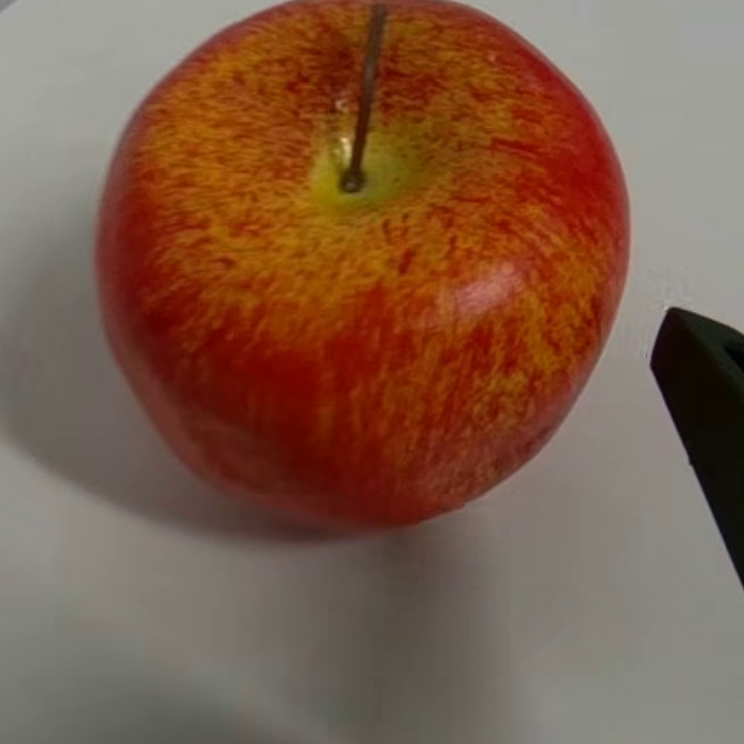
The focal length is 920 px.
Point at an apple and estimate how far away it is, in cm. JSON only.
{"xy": [359, 310], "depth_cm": 11.4}
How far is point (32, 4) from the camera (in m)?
0.263
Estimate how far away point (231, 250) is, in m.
0.120
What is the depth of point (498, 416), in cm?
11.9
